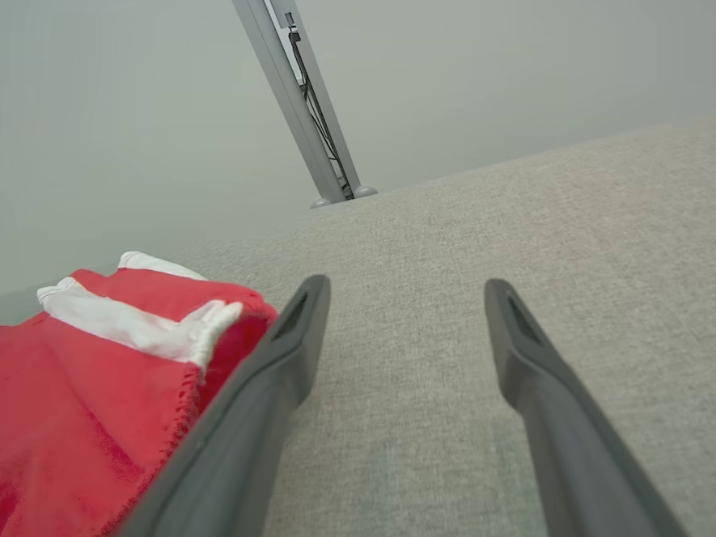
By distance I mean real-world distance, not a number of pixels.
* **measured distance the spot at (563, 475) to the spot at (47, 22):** 755 millimeters
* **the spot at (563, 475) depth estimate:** 57 millimeters
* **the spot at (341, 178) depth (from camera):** 655 millimeters
